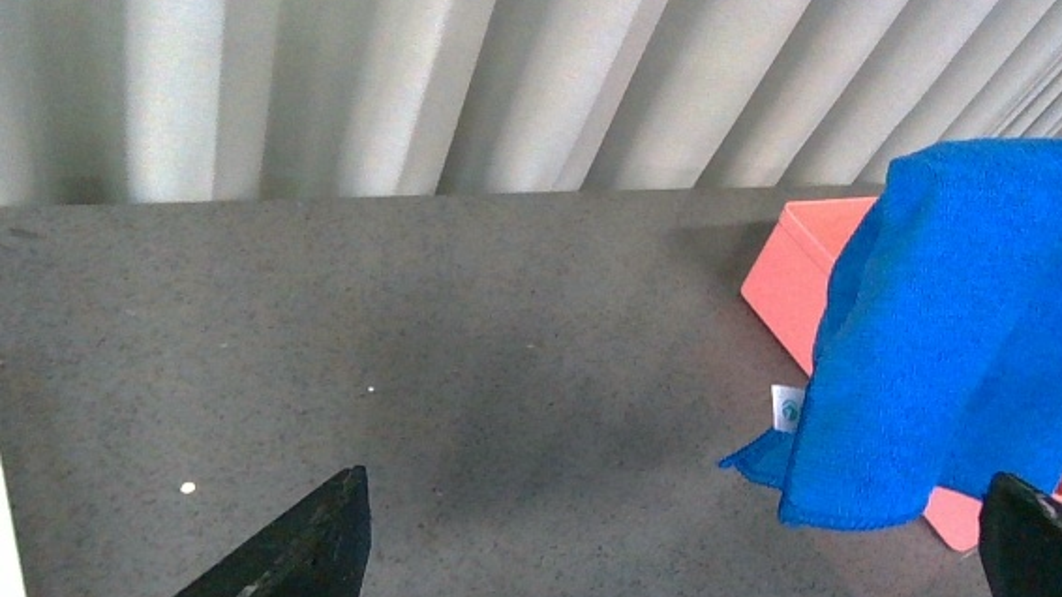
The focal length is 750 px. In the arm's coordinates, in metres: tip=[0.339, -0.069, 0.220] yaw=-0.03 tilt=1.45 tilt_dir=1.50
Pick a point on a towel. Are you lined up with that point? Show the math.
Towel: pixel (976, 353)
Where the gripper would land, going straight down: below the image
Gap right in the image ≈ 0.186 m
Gap up in the image ≈ 0.190 m
Image right, in the arm's axes = (cos(yaw), sin(yaw)) = (cos(-0.03), sin(-0.03)) = (1.000, -0.030)
Image up, in the arm's axes = (-sin(yaw), cos(yaw)) = (0.030, 1.000)
Move = gap right * image right + gap up * image up = 0.186 * (1.000, -0.030) + 0.190 * (0.030, 1.000) = (0.192, 0.184) m
Target = tip + move = (0.339, -0.069) + (0.192, 0.184) = (0.531, 0.115) m
Distance to move = sqrt(0.192^2 + 0.184^2) = 0.266 m
Lined up (within 0.02 m)? 0.266 >= 0.02, so no
